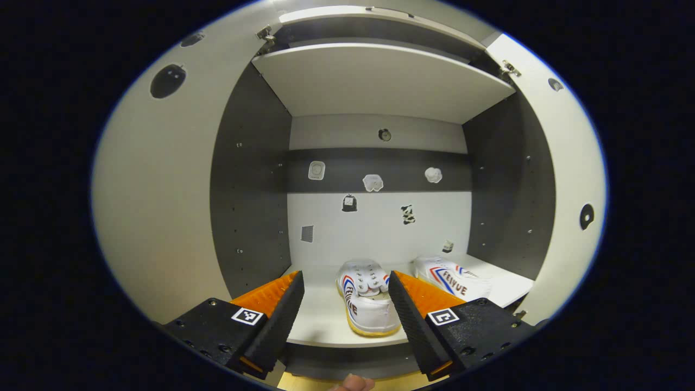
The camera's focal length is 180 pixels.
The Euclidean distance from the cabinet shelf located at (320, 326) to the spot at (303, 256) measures 0.24 metres.
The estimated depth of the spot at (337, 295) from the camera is 0.26 metres.
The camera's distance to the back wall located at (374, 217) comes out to 0.39 metres.
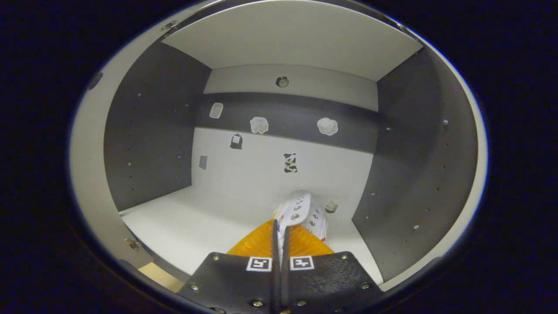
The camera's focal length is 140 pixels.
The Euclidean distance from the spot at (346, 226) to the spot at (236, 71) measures 0.57 metres.
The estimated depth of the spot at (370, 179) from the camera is 0.28 metres.
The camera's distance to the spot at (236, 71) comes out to 0.31 metres.
